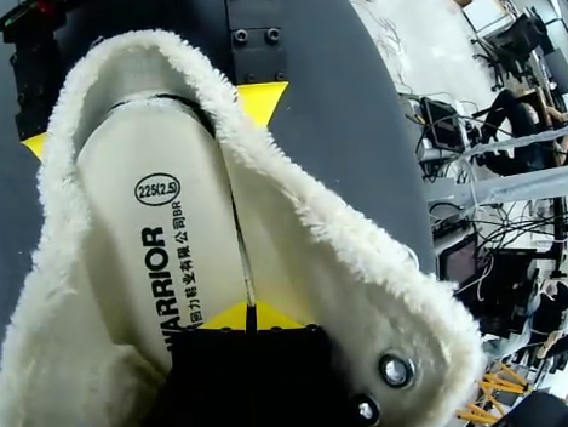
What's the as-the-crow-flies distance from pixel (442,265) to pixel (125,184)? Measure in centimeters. Roughly 98.0 centimeters.
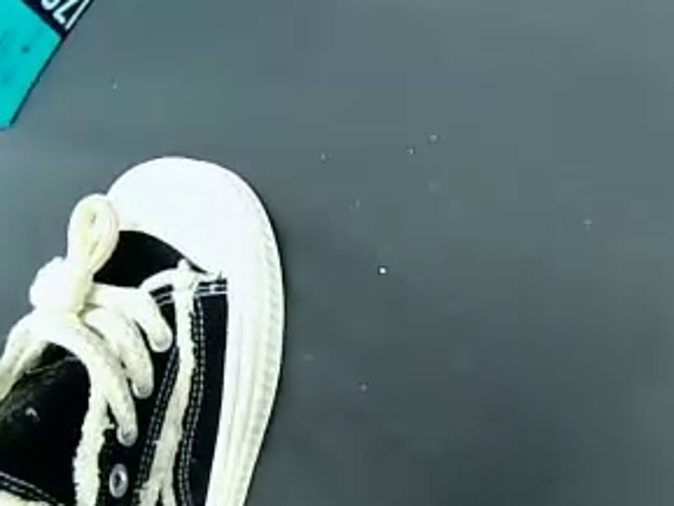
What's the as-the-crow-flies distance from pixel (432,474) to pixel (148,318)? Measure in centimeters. Roughly 13.0 centimeters.
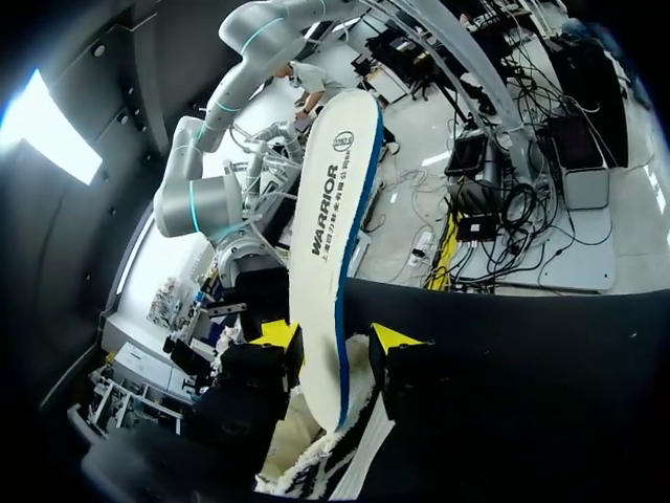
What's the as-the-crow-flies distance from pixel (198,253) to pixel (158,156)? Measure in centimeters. Roughly 221.1 centimeters.
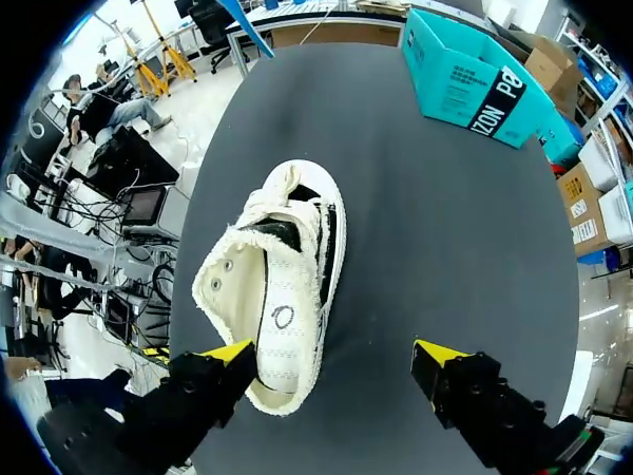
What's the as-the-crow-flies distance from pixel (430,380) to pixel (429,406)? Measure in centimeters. Roughly 18.8 centimeters.
